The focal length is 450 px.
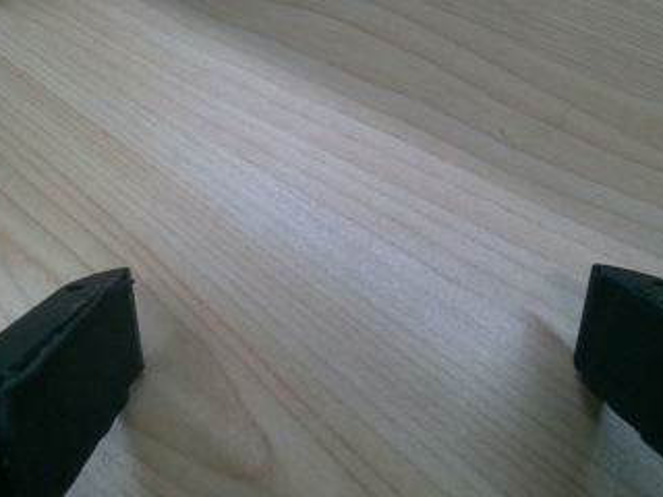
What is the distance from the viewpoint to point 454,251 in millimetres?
109

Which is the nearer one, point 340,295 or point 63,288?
point 63,288

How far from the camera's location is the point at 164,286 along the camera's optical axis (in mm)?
103

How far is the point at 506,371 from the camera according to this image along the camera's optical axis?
0.318 feet

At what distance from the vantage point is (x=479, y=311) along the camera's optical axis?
103 mm

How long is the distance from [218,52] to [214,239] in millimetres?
66

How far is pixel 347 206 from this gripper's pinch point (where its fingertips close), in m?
0.02

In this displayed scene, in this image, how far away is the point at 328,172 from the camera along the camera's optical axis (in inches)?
4.68

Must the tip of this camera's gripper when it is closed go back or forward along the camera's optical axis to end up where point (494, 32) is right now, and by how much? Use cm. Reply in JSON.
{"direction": "forward", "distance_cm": 3.3}

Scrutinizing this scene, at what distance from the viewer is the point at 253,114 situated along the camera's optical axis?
0.418 feet

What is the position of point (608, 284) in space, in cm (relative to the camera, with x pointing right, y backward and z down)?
(4.6, -7.6, 0.6)

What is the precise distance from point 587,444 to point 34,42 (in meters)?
0.19

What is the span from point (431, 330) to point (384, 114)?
6.3 cm

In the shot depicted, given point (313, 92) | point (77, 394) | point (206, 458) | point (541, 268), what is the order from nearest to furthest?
point (77, 394), point (206, 458), point (541, 268), point (313, 92)

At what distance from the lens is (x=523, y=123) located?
128 millimetres

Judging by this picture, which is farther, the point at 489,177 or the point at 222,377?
the point at 489,177

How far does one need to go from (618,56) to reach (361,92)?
3.23 inches

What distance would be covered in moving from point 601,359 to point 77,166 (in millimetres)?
128

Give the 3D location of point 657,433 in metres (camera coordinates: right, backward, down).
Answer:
(0.049, -0.069, 0.028)

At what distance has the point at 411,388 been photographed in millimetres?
95

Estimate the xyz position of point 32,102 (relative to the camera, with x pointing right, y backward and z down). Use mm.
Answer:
(-88, -128, -43)

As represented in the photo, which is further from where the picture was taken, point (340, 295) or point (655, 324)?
point (340, 295)

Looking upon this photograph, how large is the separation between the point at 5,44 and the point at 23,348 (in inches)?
5.13

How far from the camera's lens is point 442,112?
12.9 cm

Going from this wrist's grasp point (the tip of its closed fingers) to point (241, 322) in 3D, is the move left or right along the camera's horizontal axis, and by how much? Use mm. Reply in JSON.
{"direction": "left", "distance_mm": 25}

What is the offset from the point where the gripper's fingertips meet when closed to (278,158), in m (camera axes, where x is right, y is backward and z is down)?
(-0.019, -0.008, -0.031)

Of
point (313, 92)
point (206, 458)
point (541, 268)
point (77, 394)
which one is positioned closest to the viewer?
point (77, 394)
